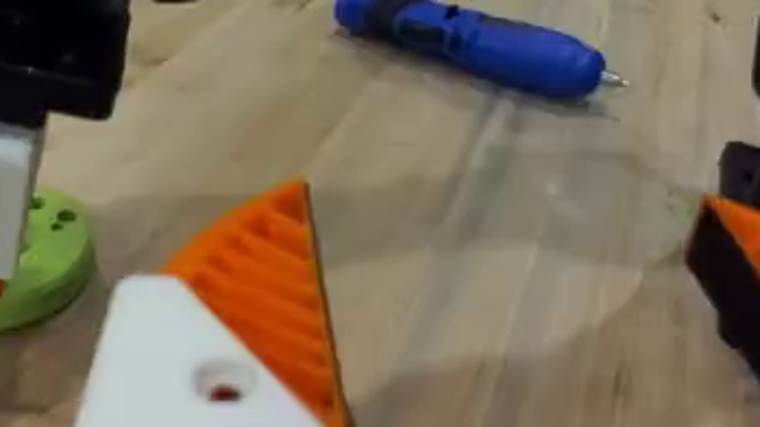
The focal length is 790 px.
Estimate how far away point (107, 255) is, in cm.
40.3
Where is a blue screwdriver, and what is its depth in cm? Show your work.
Pixel: (471, 38)
Opposite edges: (334, 9), (606, 77)
Size in pixels = sqrt((606 - 334)^2 + (77 - 9)^2) = 280 px
Real size: about 20.7 cm
Depth = focal length * real size / size in pixels = 790 * 20.7 / 280 = 58.4 cm
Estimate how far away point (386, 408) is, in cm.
34.8
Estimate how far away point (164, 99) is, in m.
0.524
